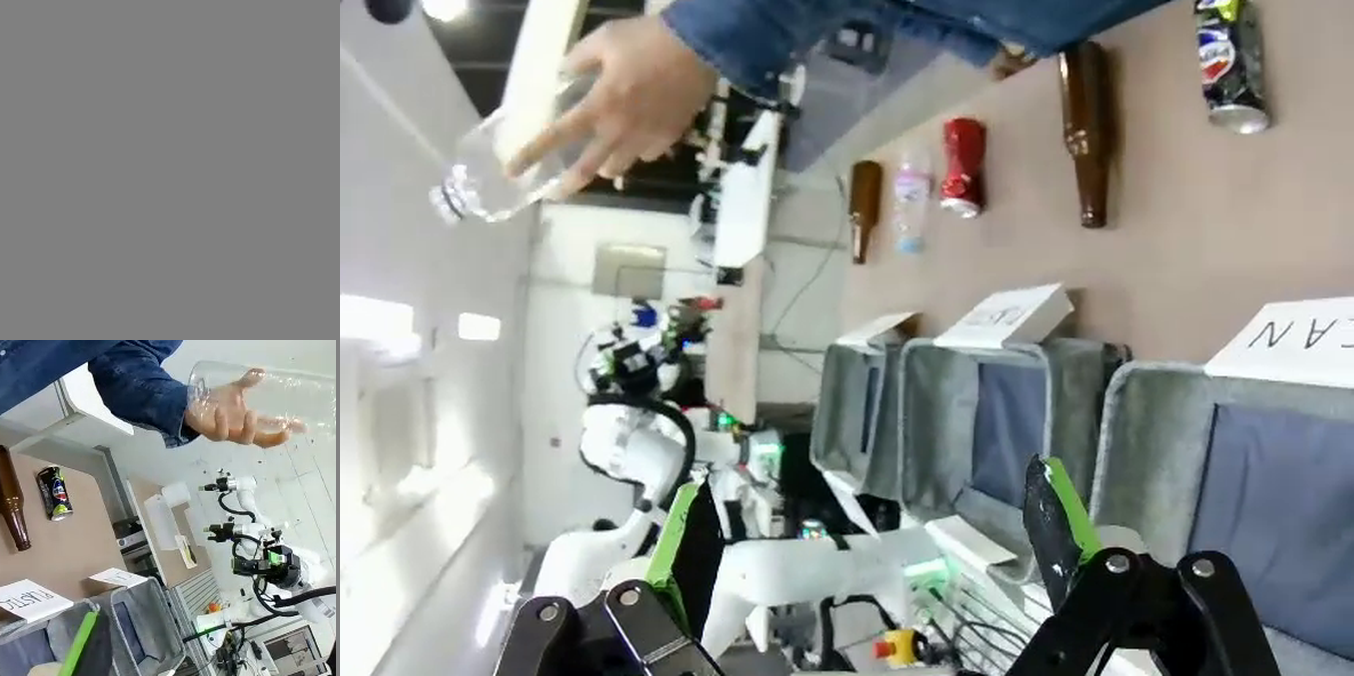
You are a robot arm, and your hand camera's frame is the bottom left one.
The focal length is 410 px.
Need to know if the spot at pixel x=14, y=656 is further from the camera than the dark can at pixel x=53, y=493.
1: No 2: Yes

1

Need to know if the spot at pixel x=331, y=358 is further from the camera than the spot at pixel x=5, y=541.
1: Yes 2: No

1

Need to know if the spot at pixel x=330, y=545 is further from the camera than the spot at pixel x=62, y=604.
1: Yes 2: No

1

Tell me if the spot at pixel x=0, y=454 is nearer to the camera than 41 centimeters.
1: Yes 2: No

2

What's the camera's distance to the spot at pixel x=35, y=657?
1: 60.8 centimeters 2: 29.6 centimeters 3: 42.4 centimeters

1

